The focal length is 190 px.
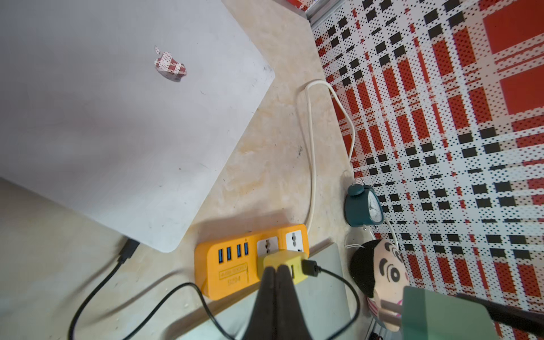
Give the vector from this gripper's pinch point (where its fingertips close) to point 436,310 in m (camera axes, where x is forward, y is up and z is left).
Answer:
(0.030, -0.037, -0.106)

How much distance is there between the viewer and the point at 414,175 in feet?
1.62

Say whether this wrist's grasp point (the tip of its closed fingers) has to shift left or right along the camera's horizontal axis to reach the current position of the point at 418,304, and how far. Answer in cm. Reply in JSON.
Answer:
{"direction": "right", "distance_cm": 10.0}

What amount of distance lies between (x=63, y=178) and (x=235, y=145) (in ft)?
0.51

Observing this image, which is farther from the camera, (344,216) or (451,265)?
(451,265)

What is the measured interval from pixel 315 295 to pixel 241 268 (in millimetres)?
165

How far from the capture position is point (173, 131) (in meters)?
0.20

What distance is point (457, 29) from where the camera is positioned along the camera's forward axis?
0.39 metres

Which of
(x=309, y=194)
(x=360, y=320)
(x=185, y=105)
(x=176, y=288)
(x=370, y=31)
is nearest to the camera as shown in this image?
(x=176, y=288)

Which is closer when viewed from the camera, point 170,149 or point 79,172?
point 79,172

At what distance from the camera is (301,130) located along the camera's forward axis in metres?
0.39

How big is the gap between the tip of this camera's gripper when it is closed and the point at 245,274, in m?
0.13

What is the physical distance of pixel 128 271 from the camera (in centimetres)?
16.6

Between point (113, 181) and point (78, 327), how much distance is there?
0.10 metres

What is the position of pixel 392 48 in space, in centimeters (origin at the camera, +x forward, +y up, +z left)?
(46.7, 27.3, -28.8)

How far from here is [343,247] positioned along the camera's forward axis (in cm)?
41.3

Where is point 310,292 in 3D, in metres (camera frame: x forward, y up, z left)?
(0.298, -0.182, -0.055)

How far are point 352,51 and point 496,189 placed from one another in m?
0.44

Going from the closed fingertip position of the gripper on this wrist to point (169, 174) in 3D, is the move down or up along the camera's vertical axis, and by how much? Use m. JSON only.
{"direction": "up", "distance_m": 0.044}

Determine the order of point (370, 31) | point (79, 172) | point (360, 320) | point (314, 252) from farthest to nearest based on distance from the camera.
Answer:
point (370, 31) > point (360, 320) > point (314, 252) > point (79, 172)

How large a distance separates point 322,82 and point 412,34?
0.22m

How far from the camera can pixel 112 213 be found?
15.7 cm

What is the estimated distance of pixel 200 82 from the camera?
0.23m

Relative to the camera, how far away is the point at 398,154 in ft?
1.66

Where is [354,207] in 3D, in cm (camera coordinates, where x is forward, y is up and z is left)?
(42.9, -8.3, -17.8)

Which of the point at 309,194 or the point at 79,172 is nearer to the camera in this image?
the point at 79,172

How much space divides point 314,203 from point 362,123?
12.26 inches
